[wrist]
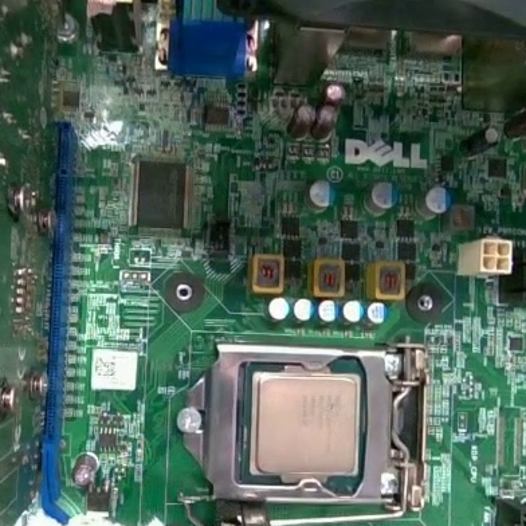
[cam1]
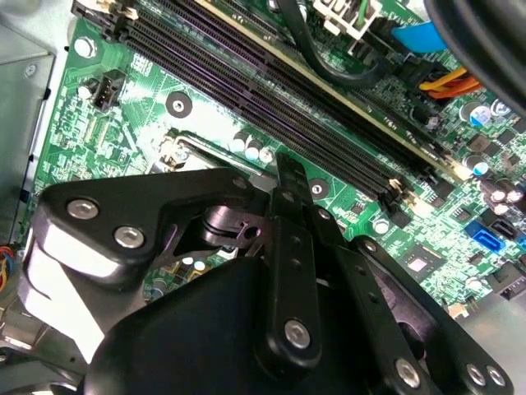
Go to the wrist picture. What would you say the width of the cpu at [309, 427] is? 32 mm.
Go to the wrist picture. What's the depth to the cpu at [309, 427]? 156 mm.
